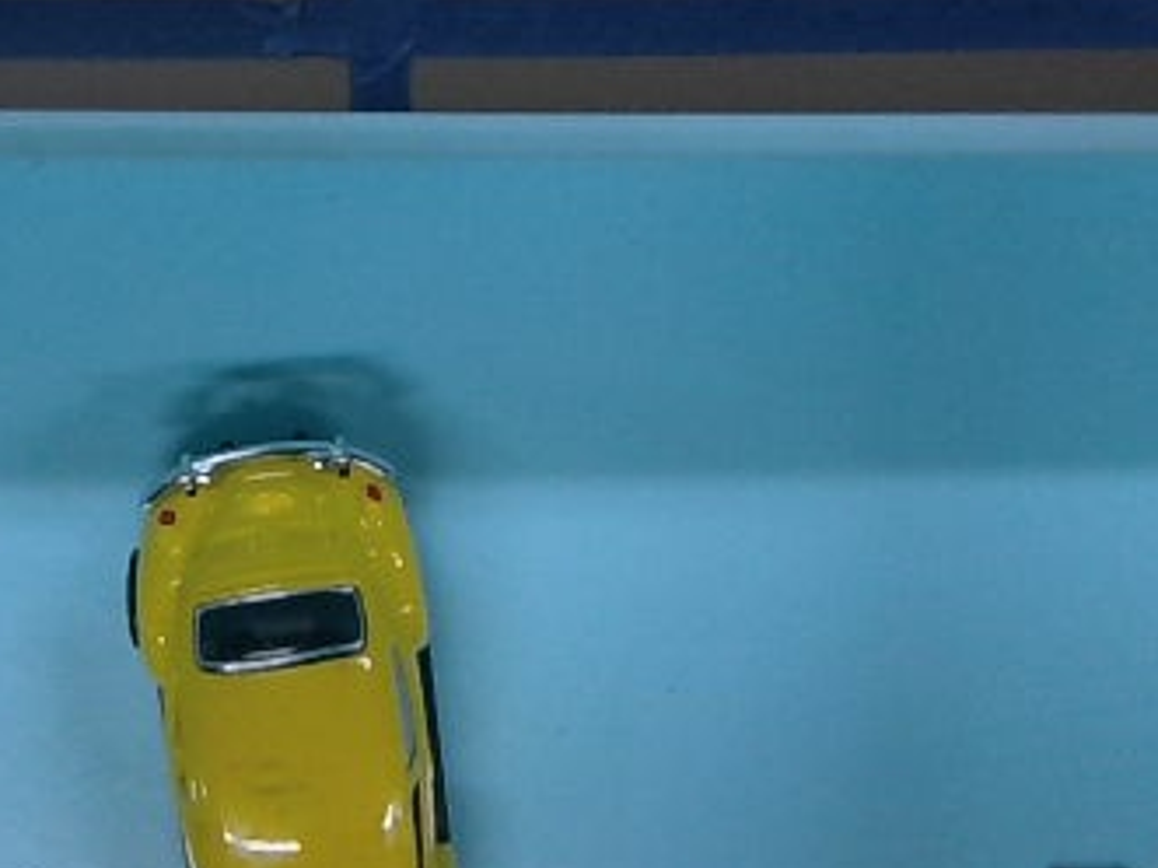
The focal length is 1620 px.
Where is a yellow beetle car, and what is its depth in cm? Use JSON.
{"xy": [274, 572], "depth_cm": 23.5}
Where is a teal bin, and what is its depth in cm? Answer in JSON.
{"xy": [935, 512], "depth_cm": 27.7}
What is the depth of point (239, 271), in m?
0.26
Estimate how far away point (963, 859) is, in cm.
29.1
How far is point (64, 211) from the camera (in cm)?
25.5
